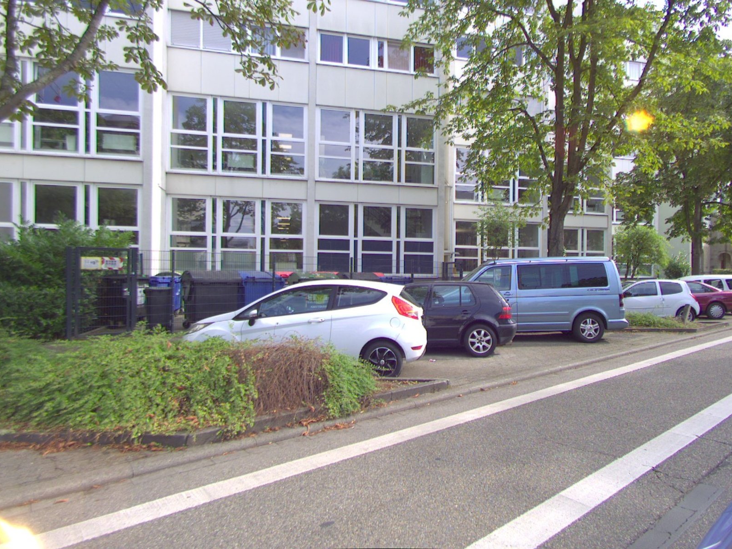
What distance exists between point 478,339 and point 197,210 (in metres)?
17.5

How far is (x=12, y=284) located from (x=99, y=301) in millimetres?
4181

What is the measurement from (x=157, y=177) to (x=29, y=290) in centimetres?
769

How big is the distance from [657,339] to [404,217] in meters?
10.8

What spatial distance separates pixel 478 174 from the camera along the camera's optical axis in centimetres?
1688

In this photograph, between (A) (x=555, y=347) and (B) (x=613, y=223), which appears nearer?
(A) (x=555, y=347)

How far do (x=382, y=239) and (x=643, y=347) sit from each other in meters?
11.2

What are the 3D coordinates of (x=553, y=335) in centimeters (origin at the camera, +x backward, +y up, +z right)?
(-1121, -148, 472)

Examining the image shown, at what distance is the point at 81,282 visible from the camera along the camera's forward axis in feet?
35.0

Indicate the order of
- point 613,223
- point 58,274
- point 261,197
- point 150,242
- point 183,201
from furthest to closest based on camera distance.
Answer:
point 613,223
point 183,201
point 261,197
point 150,242
point 58,274

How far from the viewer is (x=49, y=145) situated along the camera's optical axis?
52.8ft

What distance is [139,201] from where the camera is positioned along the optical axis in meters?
15.5

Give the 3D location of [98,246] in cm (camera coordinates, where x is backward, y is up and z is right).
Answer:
(-989, 57, -566)

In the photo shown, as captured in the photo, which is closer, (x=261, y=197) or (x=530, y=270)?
(x=530, y=270)

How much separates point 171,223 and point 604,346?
15.1 meters

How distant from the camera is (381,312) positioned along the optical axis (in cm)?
666

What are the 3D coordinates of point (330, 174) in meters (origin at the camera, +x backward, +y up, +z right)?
(-22.75, 4.83, -1.78)

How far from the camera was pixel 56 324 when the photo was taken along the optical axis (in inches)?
375

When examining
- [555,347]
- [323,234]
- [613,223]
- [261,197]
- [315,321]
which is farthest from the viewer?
[613,223]

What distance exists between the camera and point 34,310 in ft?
30.3

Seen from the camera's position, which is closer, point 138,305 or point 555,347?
point 555,347

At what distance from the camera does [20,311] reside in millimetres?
9148

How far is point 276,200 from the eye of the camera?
707 inches
